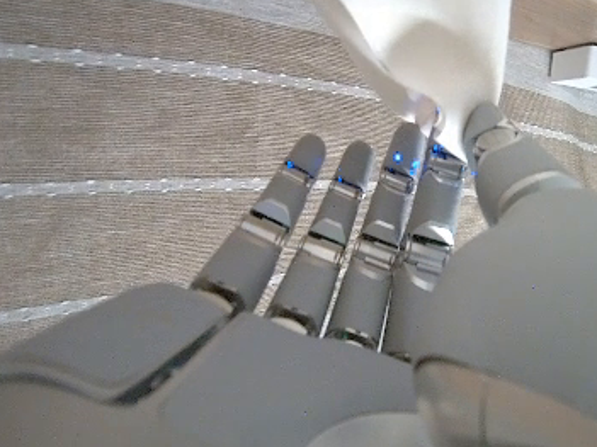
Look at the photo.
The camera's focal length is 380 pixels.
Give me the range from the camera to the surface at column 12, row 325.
436mm, roughly.

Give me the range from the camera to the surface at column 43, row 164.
420mm, roughly.

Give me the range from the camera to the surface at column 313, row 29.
455mm, roughly.

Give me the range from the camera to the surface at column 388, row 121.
494mm, roughly.

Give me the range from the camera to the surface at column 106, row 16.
413mm, roughly.

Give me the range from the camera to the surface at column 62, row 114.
418mm, roughly.

